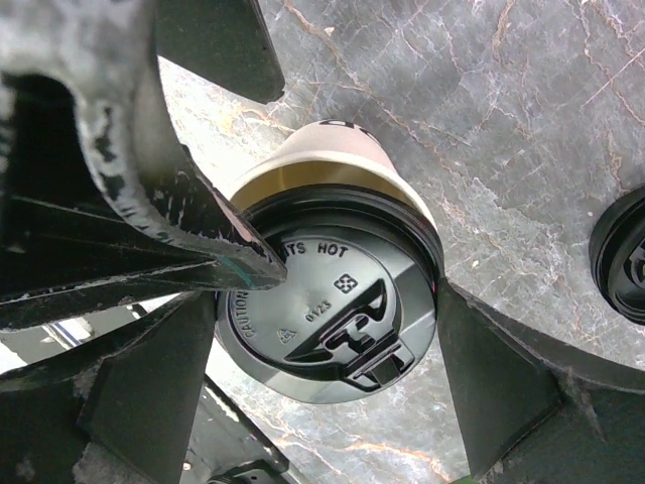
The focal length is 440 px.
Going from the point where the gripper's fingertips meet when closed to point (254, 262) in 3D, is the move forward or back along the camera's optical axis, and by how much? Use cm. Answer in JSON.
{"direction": "back", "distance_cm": 3.5}

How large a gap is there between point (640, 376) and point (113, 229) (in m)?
0.101

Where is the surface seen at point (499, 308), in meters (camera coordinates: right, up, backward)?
(0.124, -0.046, -0.302)

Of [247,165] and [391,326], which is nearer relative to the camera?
[391,326]

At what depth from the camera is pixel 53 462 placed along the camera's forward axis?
63 millimetres

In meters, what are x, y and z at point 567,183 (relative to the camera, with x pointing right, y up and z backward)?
(0.146, 0.035, -0.256)

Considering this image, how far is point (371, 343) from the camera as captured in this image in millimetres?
155

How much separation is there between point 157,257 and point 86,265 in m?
0.015

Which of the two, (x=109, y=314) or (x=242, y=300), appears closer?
(x=242, y=300)

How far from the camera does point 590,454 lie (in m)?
0.061

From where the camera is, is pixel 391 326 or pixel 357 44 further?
pixel 357 44

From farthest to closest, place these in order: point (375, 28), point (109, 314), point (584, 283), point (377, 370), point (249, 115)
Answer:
point (109, 314) > point (584, 283) > point (249, 115) > point (375, 28) > point (377, 370)

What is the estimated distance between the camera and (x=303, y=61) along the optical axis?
23.3 cm

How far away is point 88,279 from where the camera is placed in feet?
0.306

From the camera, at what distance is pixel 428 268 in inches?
5.68

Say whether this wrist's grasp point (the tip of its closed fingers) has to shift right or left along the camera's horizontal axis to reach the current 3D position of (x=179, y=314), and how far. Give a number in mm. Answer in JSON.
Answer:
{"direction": "left", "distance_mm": 38}

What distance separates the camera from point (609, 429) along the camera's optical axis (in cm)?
5.7

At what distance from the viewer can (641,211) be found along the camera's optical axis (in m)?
0.231

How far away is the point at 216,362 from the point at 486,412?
0.278m

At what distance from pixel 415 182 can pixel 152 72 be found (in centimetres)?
22.3

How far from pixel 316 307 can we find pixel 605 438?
0.100m

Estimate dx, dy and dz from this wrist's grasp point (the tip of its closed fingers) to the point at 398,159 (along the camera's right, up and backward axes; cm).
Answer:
(4.4, 6.6, -10.6)

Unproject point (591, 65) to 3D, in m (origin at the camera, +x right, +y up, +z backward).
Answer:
(0.141, 0.093, -0.225)

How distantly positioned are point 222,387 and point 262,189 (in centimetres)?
25.8

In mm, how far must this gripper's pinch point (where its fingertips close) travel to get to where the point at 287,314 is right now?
15

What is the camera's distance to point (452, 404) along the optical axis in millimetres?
351

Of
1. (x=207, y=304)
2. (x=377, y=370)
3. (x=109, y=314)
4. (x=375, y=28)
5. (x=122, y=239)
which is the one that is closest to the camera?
(x=122, y=239)
